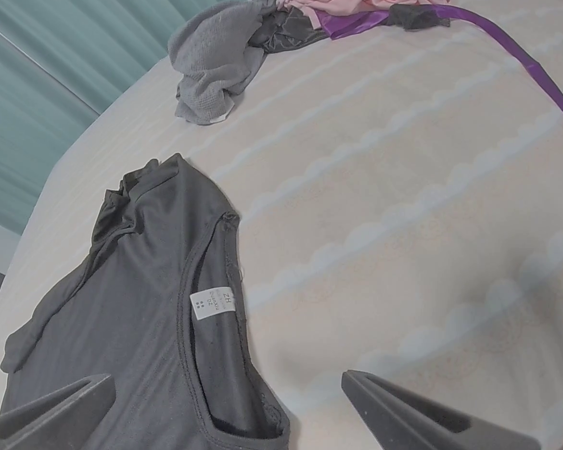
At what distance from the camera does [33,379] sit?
0.727 ft

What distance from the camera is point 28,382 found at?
0.730ft

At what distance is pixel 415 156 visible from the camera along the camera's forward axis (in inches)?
7.48

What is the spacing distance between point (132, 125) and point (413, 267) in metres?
0.674

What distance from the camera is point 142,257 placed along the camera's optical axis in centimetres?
24.8

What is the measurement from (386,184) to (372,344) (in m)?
0.113

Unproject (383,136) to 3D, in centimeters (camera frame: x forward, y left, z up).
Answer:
(21.2, -8.9, 7.6)

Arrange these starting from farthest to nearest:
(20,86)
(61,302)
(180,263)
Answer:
(20,86), (61,302), (180,263)

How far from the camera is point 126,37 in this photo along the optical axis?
3.385 ft

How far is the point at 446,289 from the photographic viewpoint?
13.6 cm

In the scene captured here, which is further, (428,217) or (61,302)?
(61,302)

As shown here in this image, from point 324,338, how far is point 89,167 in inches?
29.71

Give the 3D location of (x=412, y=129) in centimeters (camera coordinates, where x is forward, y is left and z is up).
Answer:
(20.4, -11.4, 8.2)

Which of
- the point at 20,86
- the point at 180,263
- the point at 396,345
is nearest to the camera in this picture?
the point at 396,345

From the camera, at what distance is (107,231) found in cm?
28.8

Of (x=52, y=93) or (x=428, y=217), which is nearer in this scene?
(x=428, y=217)

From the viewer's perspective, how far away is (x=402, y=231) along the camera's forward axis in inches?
6.47

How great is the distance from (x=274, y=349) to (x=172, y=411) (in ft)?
0.317

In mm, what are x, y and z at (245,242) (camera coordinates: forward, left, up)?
(210, 30, -15)

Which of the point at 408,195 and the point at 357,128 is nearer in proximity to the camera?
the point at 408,195

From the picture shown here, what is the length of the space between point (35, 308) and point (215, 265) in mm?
433

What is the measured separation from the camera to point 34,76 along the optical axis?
0.915 meters

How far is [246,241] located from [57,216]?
26.04 inches
